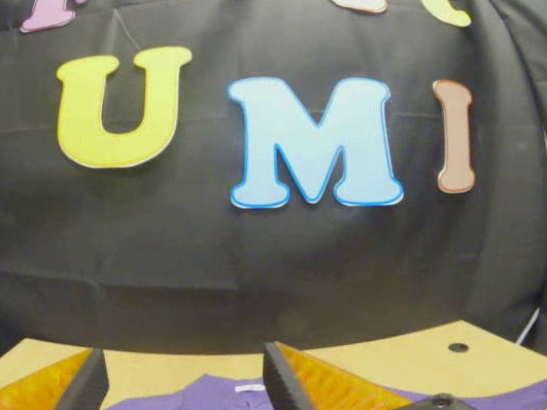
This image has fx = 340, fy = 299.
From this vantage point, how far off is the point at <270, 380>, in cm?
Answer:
Looks like 12.9 cm.
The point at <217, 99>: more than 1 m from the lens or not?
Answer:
No
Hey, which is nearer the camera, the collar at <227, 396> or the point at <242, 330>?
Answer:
The collar at <227, 396> is in front.
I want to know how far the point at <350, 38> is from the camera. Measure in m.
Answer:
About 0.764 m.
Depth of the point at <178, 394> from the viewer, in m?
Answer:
Roughly 0.488 m from the viewpoint.
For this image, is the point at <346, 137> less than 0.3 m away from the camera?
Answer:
No
